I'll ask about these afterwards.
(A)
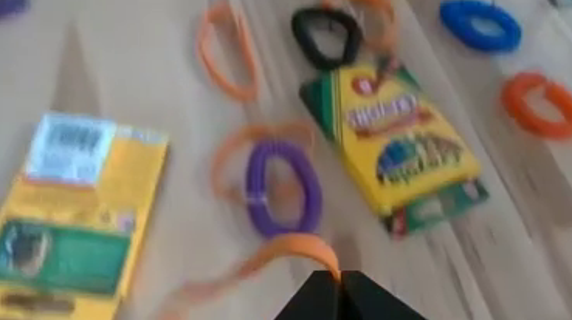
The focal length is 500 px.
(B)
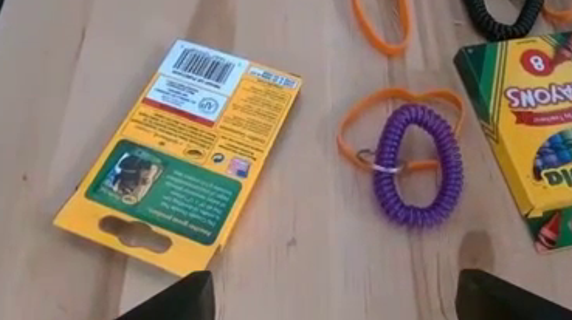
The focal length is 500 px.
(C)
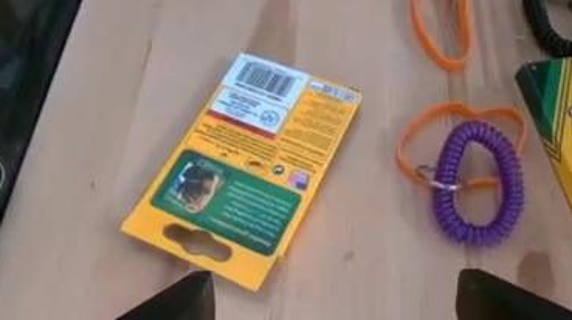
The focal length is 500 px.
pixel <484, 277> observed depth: 10 cm.
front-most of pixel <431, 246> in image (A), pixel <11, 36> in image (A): Pixel <431, 246> in image (A).
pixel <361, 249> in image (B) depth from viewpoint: 22 cm.
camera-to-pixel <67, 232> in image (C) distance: 24 cm.
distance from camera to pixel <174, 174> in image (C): 24 cm.
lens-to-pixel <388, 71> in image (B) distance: 27 cm.
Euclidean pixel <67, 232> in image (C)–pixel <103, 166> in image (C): 4 cm.
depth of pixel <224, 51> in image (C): 29 cm.
